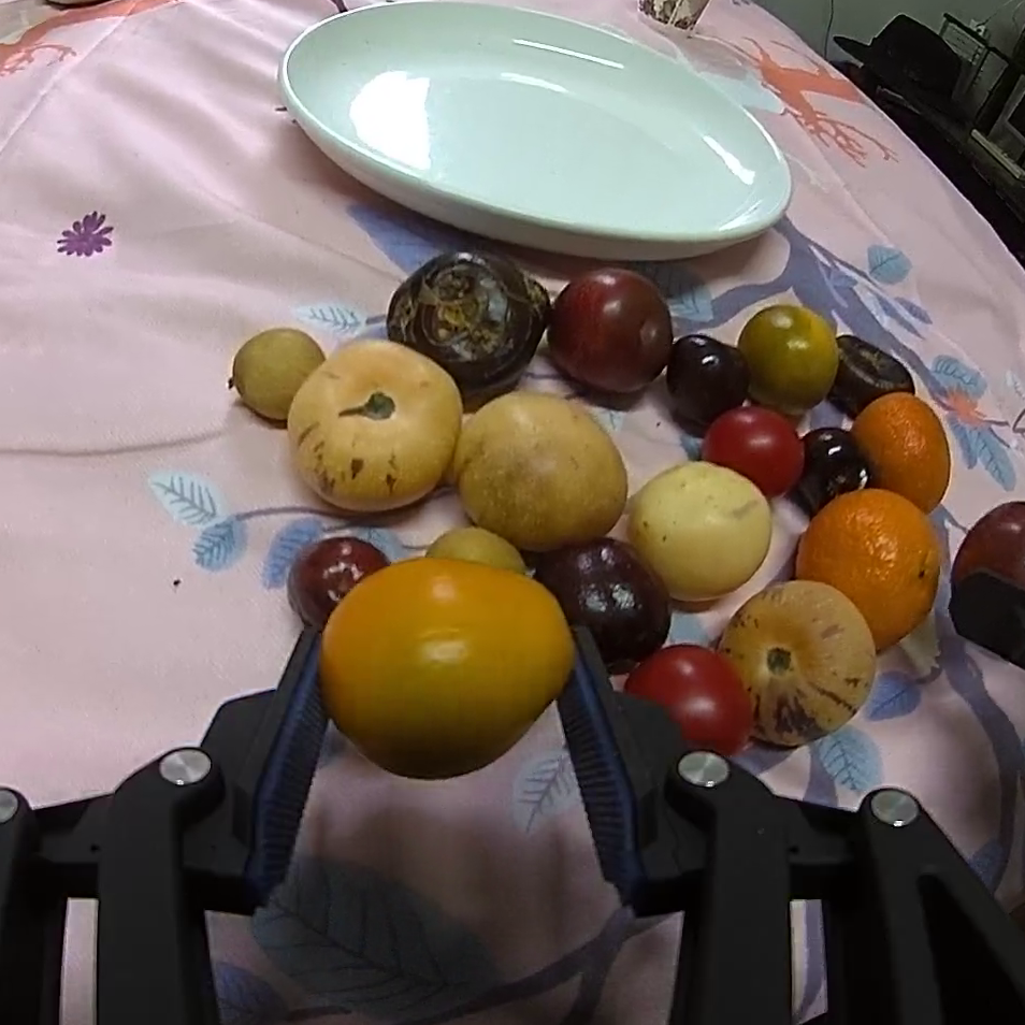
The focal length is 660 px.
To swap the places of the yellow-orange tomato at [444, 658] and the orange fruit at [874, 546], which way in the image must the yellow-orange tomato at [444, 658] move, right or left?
right
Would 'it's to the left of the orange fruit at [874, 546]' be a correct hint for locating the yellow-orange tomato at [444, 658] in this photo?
yes
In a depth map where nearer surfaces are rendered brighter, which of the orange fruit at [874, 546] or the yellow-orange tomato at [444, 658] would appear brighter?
the yellow-orange tomato
